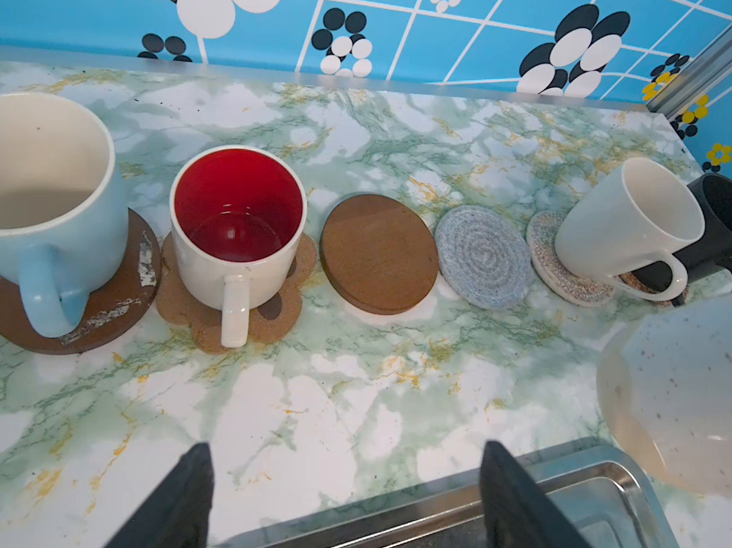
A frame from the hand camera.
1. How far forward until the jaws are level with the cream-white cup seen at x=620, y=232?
0.249 metres
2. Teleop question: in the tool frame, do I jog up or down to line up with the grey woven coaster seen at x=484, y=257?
Down
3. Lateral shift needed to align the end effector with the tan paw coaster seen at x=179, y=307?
Left by 0.120 metres
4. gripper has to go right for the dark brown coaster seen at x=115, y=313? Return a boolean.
False
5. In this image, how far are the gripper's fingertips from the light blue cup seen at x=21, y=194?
0.264 metres
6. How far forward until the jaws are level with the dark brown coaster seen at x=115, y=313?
0.170 metres
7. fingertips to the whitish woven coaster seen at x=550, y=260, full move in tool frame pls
Right by 0.218 metres / down by 0.126 metres / forward by 0.302 metres
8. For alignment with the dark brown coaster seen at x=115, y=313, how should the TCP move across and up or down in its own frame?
Left by 0.158 metres / down by 0.089 metres
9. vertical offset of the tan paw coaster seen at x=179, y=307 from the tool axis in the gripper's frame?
Down by 0.096 metres
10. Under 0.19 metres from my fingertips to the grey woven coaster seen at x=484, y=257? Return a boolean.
False
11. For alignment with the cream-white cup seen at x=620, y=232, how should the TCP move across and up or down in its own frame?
Right by 0.240 metres / down by 0.069 metres
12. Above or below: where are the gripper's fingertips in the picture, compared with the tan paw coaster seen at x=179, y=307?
Below
